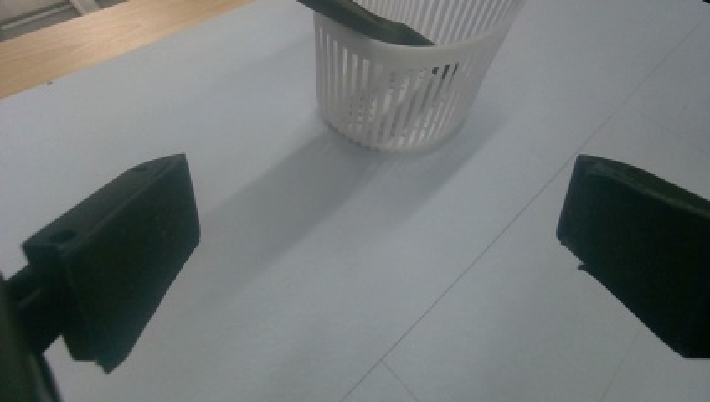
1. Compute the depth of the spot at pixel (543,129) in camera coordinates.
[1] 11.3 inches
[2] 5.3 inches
[1] 11.3 inches
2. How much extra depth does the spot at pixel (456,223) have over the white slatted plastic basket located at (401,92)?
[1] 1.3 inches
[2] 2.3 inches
[1] 1.3 inches
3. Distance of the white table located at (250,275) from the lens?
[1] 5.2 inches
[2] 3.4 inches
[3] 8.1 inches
[3] 8.1 inches
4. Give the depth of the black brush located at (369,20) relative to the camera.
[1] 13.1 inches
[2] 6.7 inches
[2] 6.7 inches
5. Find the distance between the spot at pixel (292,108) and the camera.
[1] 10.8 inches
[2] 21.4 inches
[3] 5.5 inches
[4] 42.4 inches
[1] 10.8 inches
